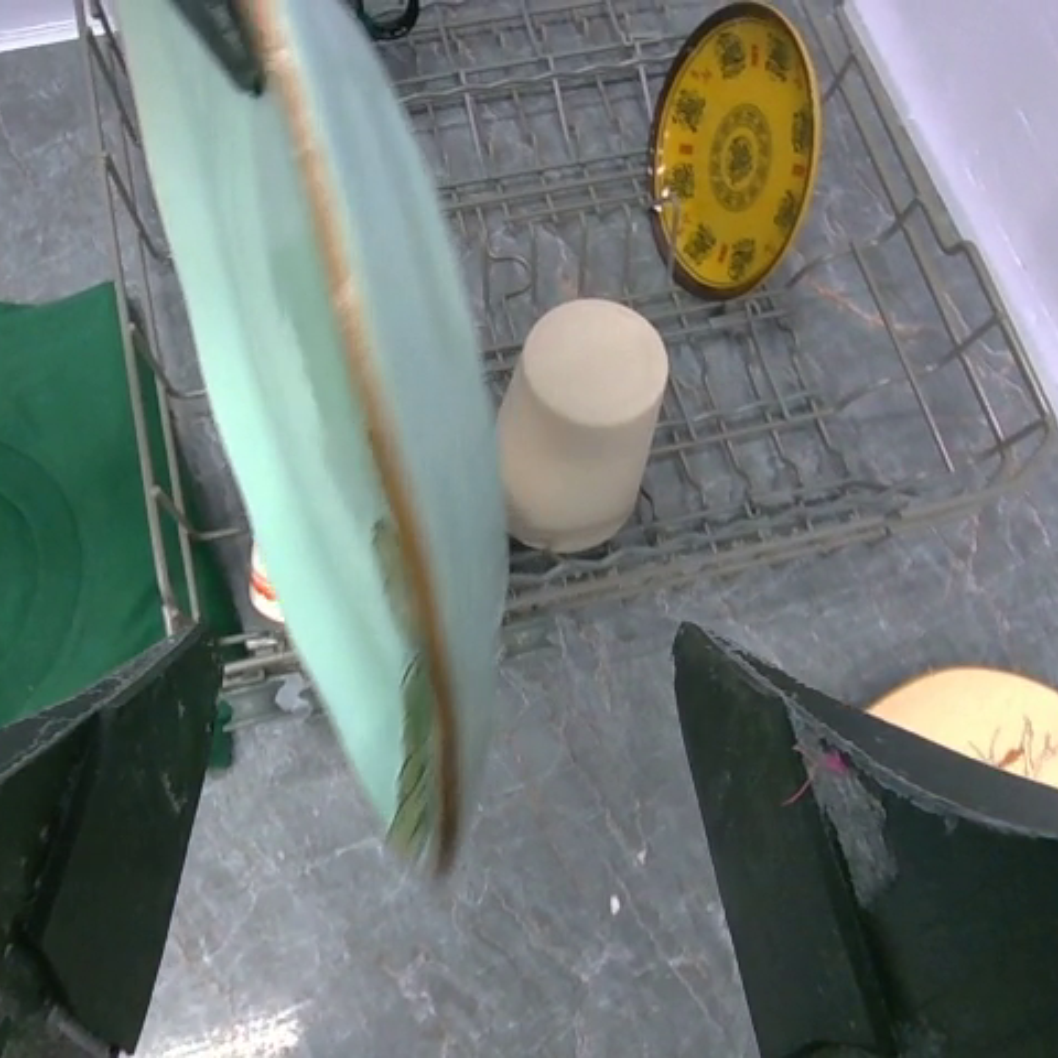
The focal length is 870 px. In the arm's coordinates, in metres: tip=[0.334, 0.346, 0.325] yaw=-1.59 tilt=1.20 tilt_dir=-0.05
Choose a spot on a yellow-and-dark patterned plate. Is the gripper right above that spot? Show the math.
Yellow-and-dark patterned plate: pixel (737, 126)
Going straight down, the gripper lands at: (445, 650)
Offset right in the image: about 0.178 m
Offset up in the image: about 0.337 m
Image right, in the arm's axes = (cos(yaw), sin(yaw)) = (cos(-1.59), sin(-1.59)) = (-0.019, -1.000)
Image up, in the arm's axes = (-sin(yaw), cos(yaw)) = (1.000, -0.019)
Move = offset right * image right + offset up * image up = 0.178 * (-0.019, -1.000) + 0.337 * (1.000, -0.019) = (0.334, -0.184) m
New position = tip + move = (0.334, 0.346) + (0.334, -0.184) = (0.668, 0.162) m
Length of the move = sqrt(0.334^2 + (-0.184)^2) = 0.381 m
Lined up (within 0.02 m)? 0.381 >= 0.02, so no
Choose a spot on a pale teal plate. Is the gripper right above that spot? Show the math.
Pale teal plate: pixel (389, 649)
Going straight down, the gripper lands at: (445, 650)
Offset right in the image: about -0.010 m
Offset up in the image: about 0.009 m
Image right, in the arm's axes = (cos(yaw), sin(yaw)) = (cos(-1.59), sin(-1.59)) = (-0.019, -1.000)
Image up, in the arm's axes = (-sin(yaw), cos(yaw)) = (1.000, -0.019)
Move = offset right * image right + offset up * image up = -0.010 * (-0.019, -1.000) + 0.009 * (1.000, -0.019) = (0.009, 0.010) m
New position = tip + move = (0.334, 0.346) + (0.009, 0.010) = (0.343, 0.356) m
Length of the move = sqrt(0.009^2 + 0.010^2) = 0.013 m
Lined up (within 0.02 m)? 0.013 < 0.02, so yes
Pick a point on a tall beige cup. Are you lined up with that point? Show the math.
Tall beige cup: pixel (580, 406)
Going straight down, the gripper lands at: (445, 650)
Offset right in the image: about 0.066 m
Offset up in the image: about 0.133 m
Image right, in the arm's axes = (cos(yaw), sin(yaw)) = (cos(-1.59), sin(-1.59)) = (-0.019, -1.000)
Image up, in the arm's axes = (-sin(yaw), cos(yaw)) = (1.000, -0.019)
Move = offset right * image right + offset up * image up = 0.066 * (-0.019, -1.000) + 0.133 * (1.000, -0.019) = (0.132, -0.069) m
New position = tip + move = (0.334, 0.346) + (0.132, -0.069) = (0.466, 0.277) m
Length of the move = sqrt(0.132^2 + (-0.069)^2) = 0.149 m
Lined up (within 0.02 m)? 0.149 >= 0.02, so no
